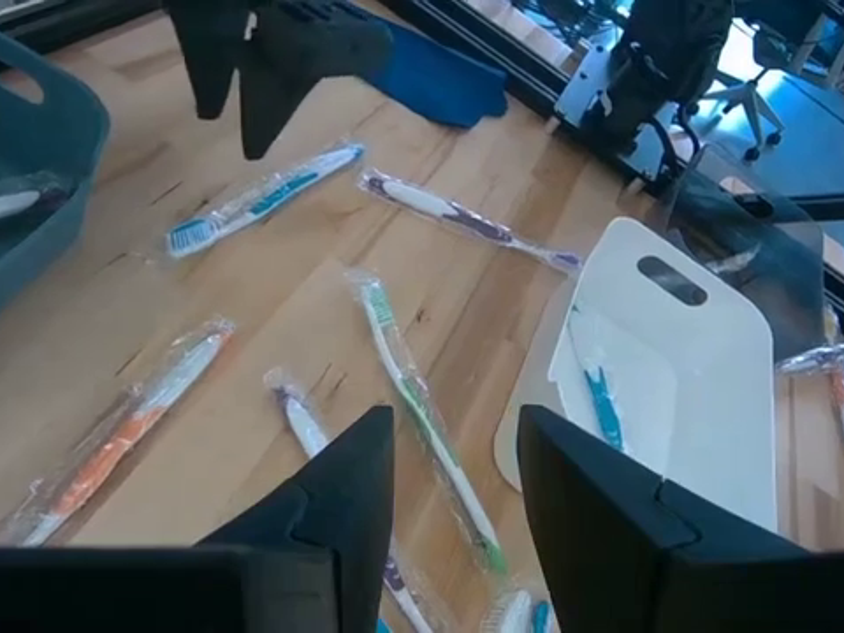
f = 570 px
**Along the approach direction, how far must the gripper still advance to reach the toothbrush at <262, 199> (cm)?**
28.6 centimetres

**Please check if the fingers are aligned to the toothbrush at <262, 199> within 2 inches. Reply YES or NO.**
NO

